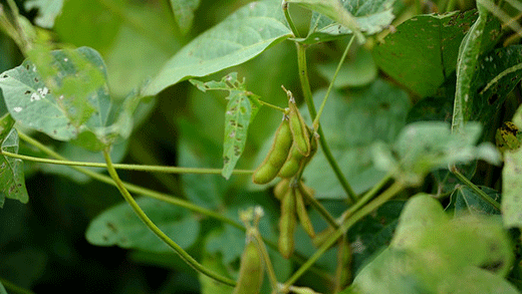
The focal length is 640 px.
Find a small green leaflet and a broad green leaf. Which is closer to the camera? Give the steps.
Small green leaflet: at (233, 116), depth: about 34.9 cm
Broad green leaf: at (431, 151), depth: about 27.4 cm
Compare the depths: 27.4 < 34.9
Answer: broad green leaf
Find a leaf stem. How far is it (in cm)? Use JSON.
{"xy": [160, 197], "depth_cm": 41.6}
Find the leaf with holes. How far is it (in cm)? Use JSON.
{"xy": [138, 232], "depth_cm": 46.8}
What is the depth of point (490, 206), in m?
0.346
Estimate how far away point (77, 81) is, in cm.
31.2
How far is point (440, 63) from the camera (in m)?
0.385
